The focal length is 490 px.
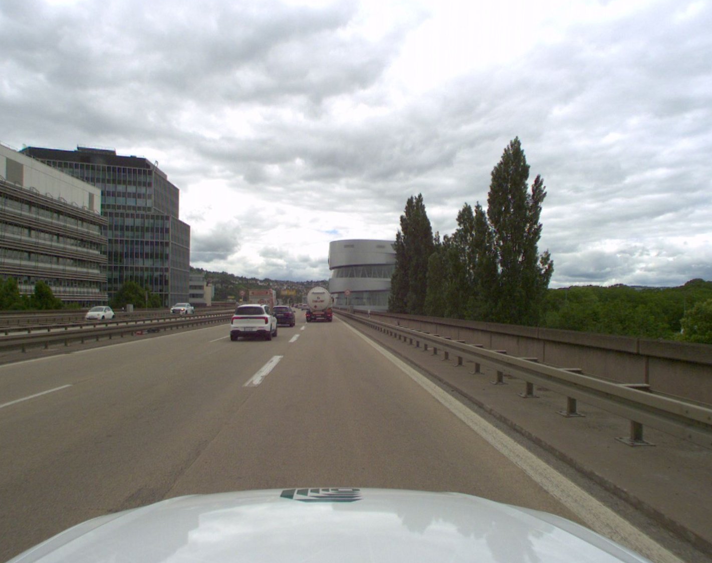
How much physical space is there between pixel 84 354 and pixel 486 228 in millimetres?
33958

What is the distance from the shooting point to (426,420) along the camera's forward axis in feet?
21.0

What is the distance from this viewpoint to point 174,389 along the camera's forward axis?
8.68 meters

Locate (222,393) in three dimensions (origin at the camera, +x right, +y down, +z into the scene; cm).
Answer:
(-238, 195, 834)

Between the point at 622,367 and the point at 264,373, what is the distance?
700cm

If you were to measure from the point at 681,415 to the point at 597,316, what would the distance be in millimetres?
52065

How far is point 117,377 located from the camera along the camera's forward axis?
1026 cm

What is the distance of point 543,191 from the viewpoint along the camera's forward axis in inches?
1622

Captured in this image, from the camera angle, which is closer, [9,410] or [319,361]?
[9,410]

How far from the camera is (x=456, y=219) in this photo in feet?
174

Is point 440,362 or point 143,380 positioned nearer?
point 143,380

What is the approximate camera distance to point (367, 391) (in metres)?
8.59

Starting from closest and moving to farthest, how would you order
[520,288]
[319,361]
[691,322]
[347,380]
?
[347,380] < [319,361] < [520,288] < [691,322]

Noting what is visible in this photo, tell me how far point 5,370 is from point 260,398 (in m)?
8.20

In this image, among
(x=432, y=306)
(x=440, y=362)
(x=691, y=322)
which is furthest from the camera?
(x=432, y=306)

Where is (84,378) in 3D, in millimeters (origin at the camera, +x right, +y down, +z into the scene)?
(-5904, 2091, 10007)

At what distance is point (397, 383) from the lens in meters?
9.51

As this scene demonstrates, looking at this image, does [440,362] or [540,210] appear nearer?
[440,362]

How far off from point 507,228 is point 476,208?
457 inches

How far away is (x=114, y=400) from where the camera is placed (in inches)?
301

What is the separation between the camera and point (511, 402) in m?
7.40

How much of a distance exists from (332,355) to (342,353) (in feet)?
2.13

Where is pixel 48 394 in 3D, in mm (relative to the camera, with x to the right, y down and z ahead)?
(-5408, 1963, 8005)
